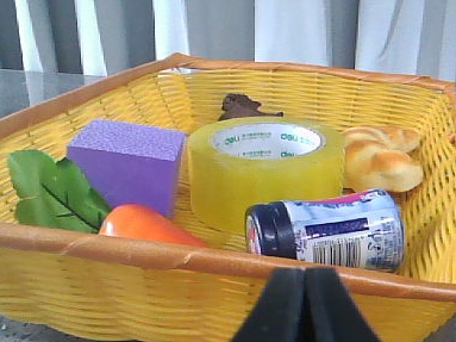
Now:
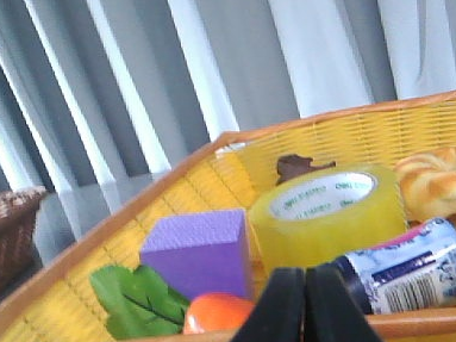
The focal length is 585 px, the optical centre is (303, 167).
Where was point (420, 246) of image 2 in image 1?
[358, 211]
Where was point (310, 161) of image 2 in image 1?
[258, 105]
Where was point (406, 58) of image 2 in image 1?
[374, 33]
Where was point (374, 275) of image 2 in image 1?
[307, 227]
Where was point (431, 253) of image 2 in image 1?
[367, 220]
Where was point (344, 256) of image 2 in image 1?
[282, 203]
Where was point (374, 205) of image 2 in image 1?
[317, 163]
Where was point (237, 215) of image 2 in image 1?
[178, 136]
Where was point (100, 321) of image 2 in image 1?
[7, 204]
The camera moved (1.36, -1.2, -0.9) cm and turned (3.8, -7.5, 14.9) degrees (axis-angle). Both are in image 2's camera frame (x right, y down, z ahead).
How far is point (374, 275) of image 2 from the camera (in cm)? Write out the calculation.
Same point in image 1: (307, 227)
Lens distortion: small
Corrected for the turn = (307, 227) rotated by (-3.8, 7.5, -14.9) degrees = (404, 254)
Shift in x = 404 - 374 = 30 px
Pixels from centre = 404 - 303 = 101 px
Depth = (focal length * move right - pixels from centre * move ahead) / shift = (585 * 1.36 - 101 * (-0.9)) / 30 = (795.6 - (-90.9)) / 30 = 886.5 / 30 = 29.6 cm
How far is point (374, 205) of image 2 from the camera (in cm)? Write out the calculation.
Same point in image 1: (317, 163)
Lens distortion: small
Corrected for the turn = (317, 163) rotated by (-3.8, 7.5, -14.9) degrees = (397, 188)
Shift in x = 397 - 374 = 23 px
Pixels from centre = 397 - 303 = 94 px
Depth = (focal length * move right - pixels from centre * move ahead) / shift = (585 * 1.36 - 94 * (-0.9)) / 23 = (795.6 - (-84.6)) / 23 = 880.2 / 23 = 38.3 cm
